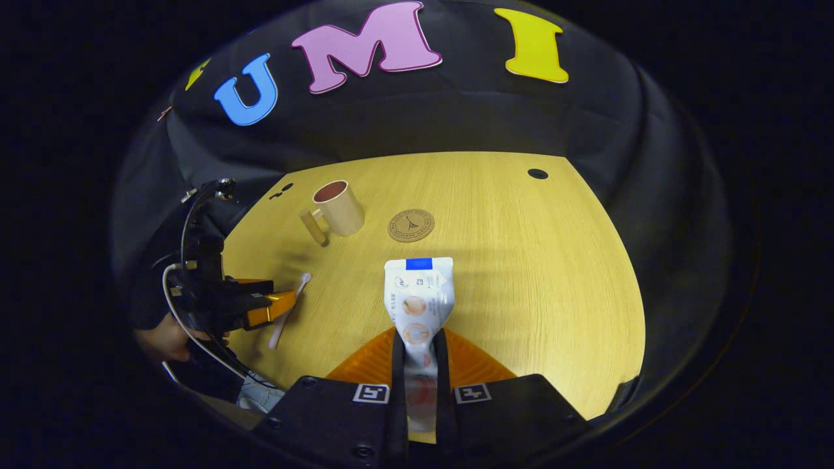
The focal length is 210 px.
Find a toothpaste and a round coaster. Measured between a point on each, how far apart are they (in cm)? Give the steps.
Toothpaste: at (418, 301), depth: about 12.6 cm
Round coaster: at (409, 227), depth: about 39.2 cm
Difference in the image plane: about 7.4 cm
Depth difference = 39.2 - 12.6 = 26.6 cm
Distance = sqrt(difference in the image plane^2 + depth difference^2) = sqrt(7.4^2 + 26.6^2) = 27.6 cm
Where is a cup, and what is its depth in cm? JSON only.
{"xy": [334, 199], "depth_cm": 34.7}
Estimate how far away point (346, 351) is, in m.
0.245
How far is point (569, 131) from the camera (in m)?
0.395
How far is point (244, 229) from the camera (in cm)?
56.4
